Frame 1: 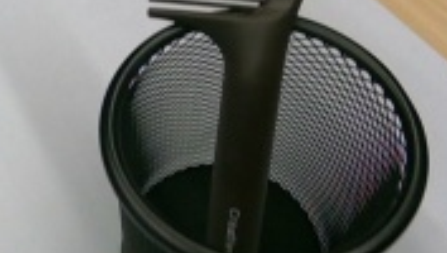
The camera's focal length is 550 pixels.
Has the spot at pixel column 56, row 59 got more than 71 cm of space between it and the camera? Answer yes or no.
no
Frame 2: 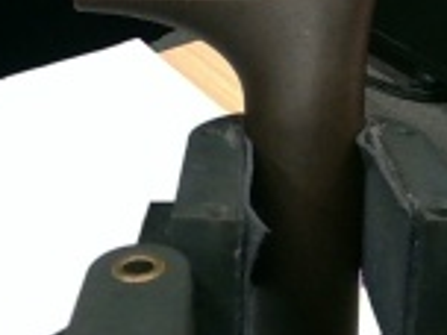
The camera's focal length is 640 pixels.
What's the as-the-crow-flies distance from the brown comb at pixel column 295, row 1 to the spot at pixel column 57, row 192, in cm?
about 34.9 cm
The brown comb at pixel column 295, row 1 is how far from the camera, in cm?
about 7.6 cm
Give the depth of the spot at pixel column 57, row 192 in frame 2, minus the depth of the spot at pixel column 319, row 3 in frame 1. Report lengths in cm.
6.9 cm
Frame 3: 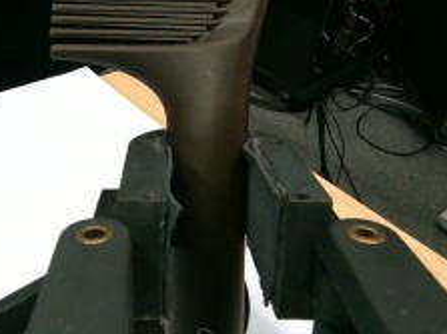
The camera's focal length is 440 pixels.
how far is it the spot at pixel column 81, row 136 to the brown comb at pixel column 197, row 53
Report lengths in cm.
about 38.3 cm
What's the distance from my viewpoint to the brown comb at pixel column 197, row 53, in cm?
about 7.6 cm
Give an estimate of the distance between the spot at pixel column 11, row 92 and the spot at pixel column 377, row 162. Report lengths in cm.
about 126.3 cm
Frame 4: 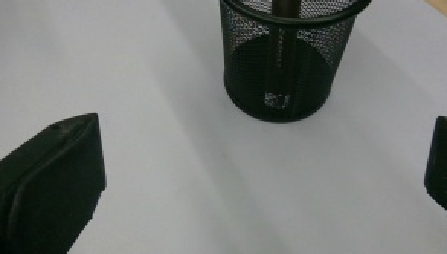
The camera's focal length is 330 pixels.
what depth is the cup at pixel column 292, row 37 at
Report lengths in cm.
about 16.3 cm
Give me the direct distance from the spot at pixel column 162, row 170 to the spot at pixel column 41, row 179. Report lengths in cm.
about 16.1 cm
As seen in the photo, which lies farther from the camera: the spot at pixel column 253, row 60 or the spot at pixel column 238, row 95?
the spot at pixel column 238, row 95
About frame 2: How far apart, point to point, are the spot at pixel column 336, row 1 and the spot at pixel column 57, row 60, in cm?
about 51.7 cm
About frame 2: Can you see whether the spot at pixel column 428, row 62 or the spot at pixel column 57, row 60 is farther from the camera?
the spot at pixel column 428, row 62
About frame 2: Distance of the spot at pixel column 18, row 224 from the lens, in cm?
about 38.3 cm
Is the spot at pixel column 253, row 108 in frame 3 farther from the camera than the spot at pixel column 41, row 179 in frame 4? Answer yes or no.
yes
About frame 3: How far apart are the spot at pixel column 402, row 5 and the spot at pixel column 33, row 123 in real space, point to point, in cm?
about 166.0 cm
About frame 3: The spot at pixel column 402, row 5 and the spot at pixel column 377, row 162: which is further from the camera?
the spot at pixel column 402, row 5
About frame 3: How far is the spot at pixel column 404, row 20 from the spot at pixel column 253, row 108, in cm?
about 66.5 cm
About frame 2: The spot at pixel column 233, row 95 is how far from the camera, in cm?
about 49.6 cm
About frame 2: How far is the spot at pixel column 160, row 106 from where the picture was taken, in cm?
about 47.7 cm
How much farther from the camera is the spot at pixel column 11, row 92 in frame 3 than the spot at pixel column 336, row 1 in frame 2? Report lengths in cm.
39.8 cm
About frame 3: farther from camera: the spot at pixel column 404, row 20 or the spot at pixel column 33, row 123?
the spot at pixel column 404, row 20
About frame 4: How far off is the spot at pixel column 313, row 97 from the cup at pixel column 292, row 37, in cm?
about 6.7 cm
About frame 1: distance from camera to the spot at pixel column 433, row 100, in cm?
about 29.9 cm
